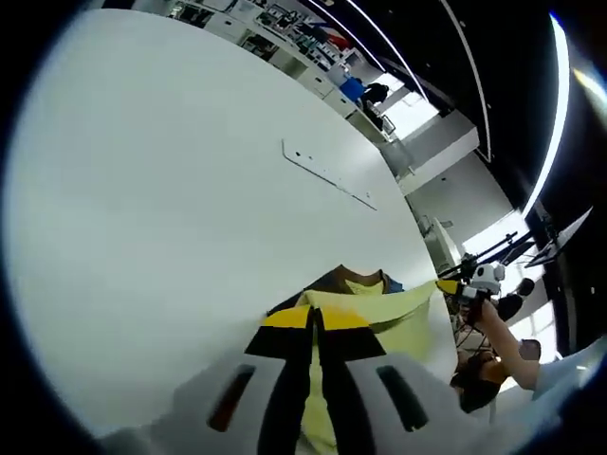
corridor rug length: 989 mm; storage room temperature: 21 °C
depth from camera for the white table near (171, 190)
No need to be exact.
Answer:
14 cm
Could you estimate how far the thin pale strip near (343, 190) is from the camera? No need to be exact.
Answer:
40 cm
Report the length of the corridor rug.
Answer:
The corridor rug is 989 mm long.
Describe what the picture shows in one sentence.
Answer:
A wide-angle wrist-camera view shows a gripper with yellow-tipped fingers at a piece of yellow cloth on a large white table, with a person's arm at the right and a cluttered room with bright strip lights beyond.
Give me the depth of point (381, 68). No need to be exact.
Answer:
523 cm
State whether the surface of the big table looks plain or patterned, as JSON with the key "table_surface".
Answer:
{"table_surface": "plain"}
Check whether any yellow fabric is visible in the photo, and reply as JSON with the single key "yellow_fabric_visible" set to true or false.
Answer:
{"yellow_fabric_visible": true}
